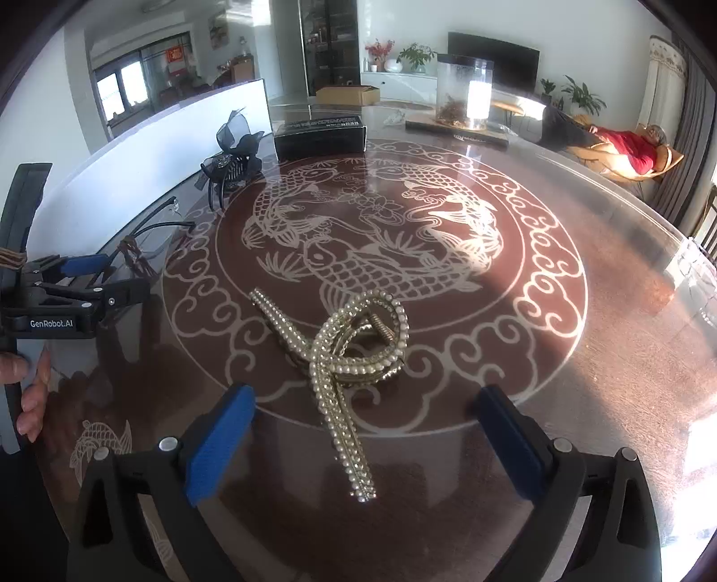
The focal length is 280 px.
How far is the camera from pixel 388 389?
0.121 meters

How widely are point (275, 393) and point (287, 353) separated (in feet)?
0.070

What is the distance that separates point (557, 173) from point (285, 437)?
16.53 inches

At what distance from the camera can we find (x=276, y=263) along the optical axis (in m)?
0.174

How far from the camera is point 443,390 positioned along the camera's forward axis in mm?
120

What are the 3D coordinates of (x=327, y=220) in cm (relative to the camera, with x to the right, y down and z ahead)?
(-2.6, -6.5, 19.9)

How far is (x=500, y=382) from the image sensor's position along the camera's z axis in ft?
0.393

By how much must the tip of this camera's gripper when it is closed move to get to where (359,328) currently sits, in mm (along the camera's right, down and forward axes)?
(-3, -26, 6)

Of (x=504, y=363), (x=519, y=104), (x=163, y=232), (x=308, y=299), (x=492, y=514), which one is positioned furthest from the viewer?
(x=519, y=104)

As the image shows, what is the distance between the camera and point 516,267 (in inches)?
6.55

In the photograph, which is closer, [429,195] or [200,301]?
[200,301]

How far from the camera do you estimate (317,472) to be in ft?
0.326

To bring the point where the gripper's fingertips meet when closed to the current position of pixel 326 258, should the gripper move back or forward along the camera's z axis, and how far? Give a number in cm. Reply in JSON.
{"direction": "forward", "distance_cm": 4.5}

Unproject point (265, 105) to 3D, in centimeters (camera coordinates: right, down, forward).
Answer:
(-15.1, -31.7, 32.8)

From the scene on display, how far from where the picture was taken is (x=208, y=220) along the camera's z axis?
0.709 feet

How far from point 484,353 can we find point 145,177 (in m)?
0.391

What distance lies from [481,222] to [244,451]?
8.56 inches

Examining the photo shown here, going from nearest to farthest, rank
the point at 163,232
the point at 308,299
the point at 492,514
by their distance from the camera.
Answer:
1. the point at 492,514
2. the point at 308,299
3. the point at 163,232

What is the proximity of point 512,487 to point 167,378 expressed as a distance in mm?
184

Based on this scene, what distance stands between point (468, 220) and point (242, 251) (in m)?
0.172

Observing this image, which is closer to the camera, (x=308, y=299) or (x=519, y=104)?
(x=308, y=299)

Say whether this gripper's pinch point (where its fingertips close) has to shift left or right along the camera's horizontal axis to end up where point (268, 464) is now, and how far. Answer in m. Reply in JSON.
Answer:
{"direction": "left", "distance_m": 0.042}

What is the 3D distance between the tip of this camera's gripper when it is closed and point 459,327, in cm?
5.7

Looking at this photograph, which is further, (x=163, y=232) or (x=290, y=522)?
(x=163, y=232)

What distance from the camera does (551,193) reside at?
23.7cm

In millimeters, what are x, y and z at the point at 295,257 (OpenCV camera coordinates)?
(-44, -33, 177)

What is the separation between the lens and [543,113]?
3.891 ft
